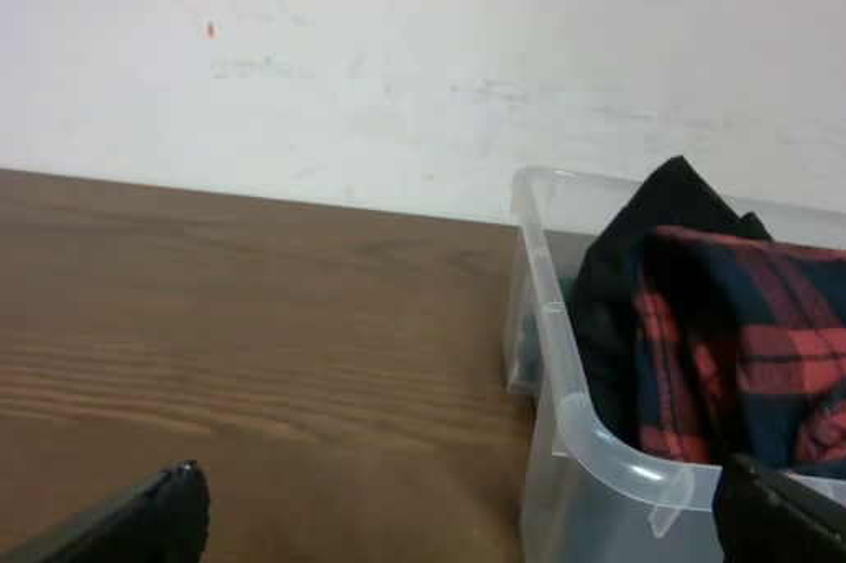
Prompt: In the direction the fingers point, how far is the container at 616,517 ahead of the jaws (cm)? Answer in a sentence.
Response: Looking down the gripper's axis, the fingertips are behind the container at 616,517 by 5.4 cm.

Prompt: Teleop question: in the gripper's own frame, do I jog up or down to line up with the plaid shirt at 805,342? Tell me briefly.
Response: The gripper should go down.

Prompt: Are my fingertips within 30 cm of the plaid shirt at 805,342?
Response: Yep.

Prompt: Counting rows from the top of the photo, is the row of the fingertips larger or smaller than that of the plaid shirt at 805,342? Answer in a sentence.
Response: The row number is larger for the fingertips.

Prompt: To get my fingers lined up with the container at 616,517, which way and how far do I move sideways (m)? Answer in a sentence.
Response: Centering the tool tip on the container at 616,517 calls for a sideways translation of 0.056 m right.

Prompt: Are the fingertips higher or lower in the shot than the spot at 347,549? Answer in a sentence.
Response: The fingertips are higher in the shot.

